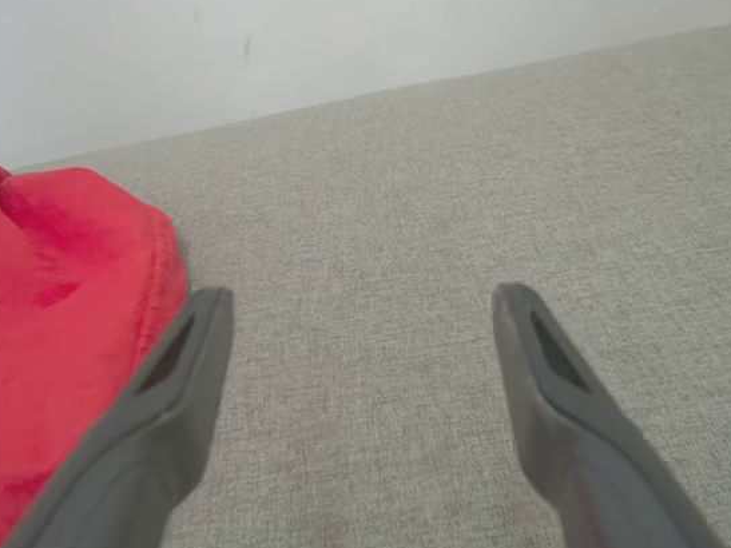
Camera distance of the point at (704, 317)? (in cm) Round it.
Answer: 20 cm
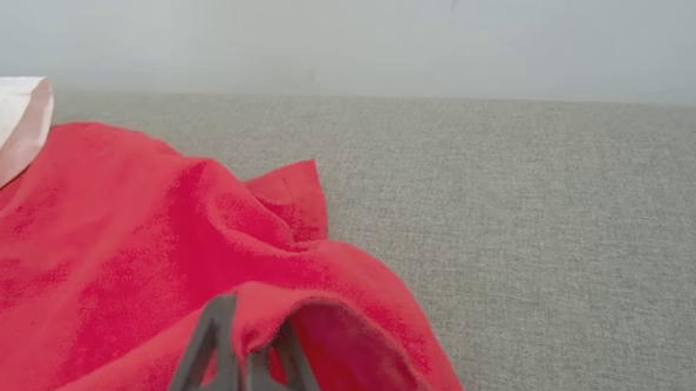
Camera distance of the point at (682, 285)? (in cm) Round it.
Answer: 22 cm
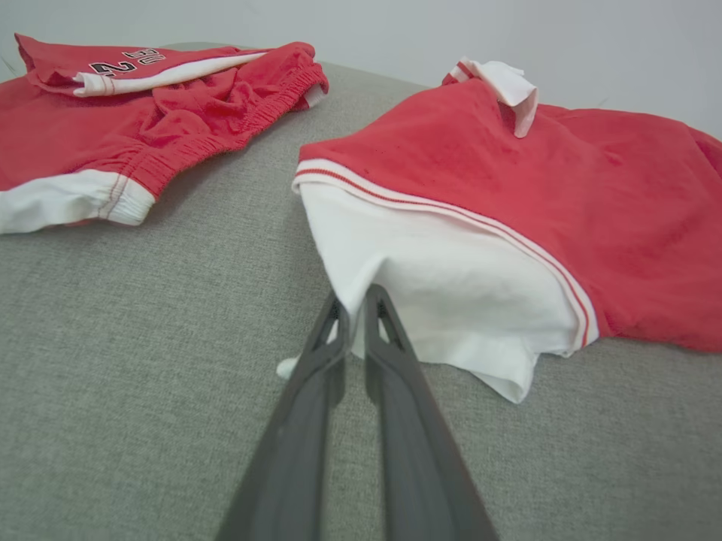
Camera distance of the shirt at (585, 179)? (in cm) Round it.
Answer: 24 cm
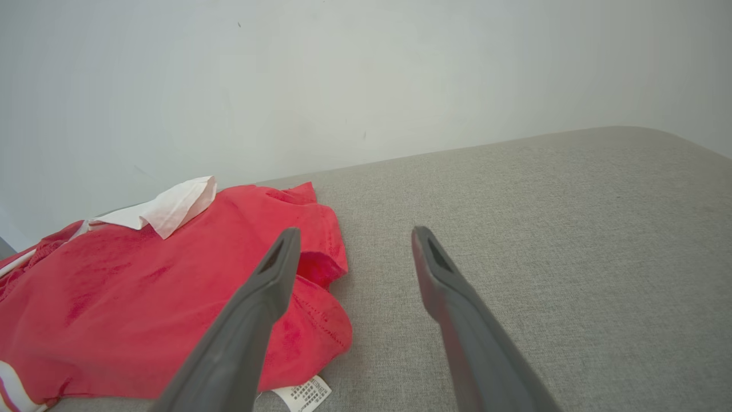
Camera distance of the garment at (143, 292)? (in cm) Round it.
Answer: 26 cm
